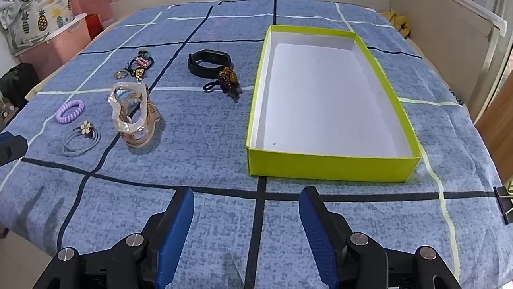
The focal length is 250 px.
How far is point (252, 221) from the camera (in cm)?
16.7
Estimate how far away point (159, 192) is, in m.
0.185
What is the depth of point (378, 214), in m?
0.161
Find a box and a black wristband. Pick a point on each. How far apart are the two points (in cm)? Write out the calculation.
Box: pixel (329, 116), depth ≈ 25.3 cm
Black wristband: pixel (218, 58), depth ≈ 34.9 cm
Difference in the image plane ≈ 15.8 cm
Depth difference = 34.9 − 25.3 = 9.6 cm
Distance = √(difference in the image plane² + depth difference²) = √(15.8² + 9.6²) = 18.5 cm
